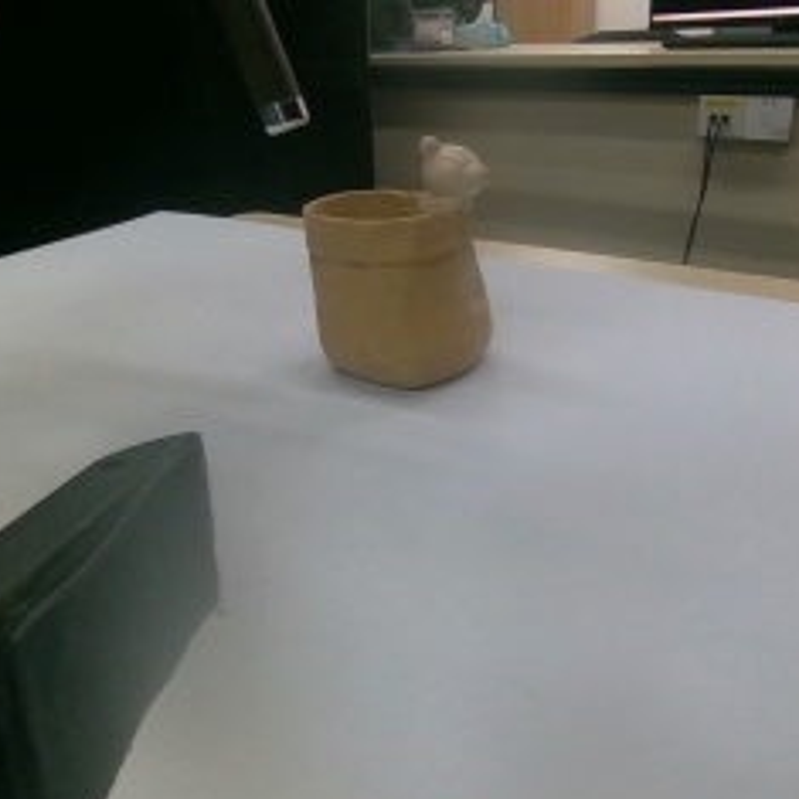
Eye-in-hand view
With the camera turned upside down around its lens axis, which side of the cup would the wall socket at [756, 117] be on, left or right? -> left
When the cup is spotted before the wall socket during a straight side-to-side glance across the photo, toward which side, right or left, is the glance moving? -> right
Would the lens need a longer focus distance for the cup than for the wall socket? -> no
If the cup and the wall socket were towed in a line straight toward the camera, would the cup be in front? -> yes
